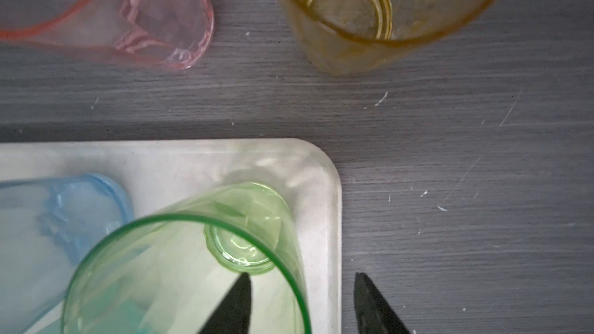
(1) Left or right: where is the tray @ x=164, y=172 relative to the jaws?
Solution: Left.
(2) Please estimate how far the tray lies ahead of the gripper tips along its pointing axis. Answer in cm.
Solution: Roughly 7.5 centimetres.
